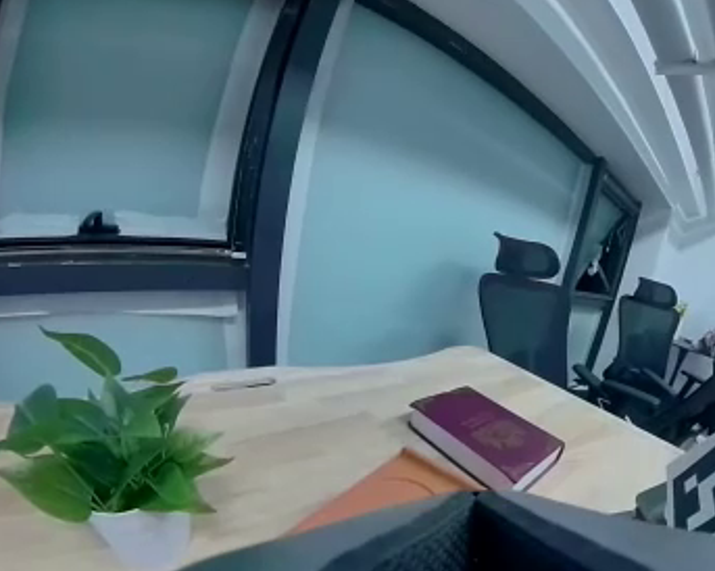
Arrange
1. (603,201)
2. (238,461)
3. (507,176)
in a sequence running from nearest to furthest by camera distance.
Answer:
(238,461) < (507,176) < (603,201)

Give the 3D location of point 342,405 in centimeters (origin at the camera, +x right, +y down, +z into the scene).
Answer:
(-3.3, 21.2, 55.3)

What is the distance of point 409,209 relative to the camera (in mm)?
1138

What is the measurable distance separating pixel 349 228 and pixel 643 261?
7.989 ft

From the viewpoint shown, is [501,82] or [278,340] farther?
[501,82]

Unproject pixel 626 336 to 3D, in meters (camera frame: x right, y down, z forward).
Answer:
(1.703, 0.283, 1.512)

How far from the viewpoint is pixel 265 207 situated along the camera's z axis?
83.4cm

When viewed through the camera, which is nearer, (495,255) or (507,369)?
(507,369)

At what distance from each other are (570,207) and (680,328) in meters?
2.192

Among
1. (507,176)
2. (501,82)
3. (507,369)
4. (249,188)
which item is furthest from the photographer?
(507,176)

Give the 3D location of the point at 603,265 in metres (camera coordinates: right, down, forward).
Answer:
(2.093, -0.255, 2.201)

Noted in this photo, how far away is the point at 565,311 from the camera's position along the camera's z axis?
1.173 meters

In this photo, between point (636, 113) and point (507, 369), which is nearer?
point (507, 369)

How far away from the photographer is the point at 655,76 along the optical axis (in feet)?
2.866

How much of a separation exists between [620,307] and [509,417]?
1824mm

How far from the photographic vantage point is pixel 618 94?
3.398 feet

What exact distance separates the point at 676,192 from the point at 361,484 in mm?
3135

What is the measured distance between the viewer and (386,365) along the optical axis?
74.0 centimetres

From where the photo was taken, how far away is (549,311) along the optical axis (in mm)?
1124

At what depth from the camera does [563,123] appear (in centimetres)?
129.3

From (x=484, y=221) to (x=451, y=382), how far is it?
2.886ft

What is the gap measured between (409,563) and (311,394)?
55.1 centimetres

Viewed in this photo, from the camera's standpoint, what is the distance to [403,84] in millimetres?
1012
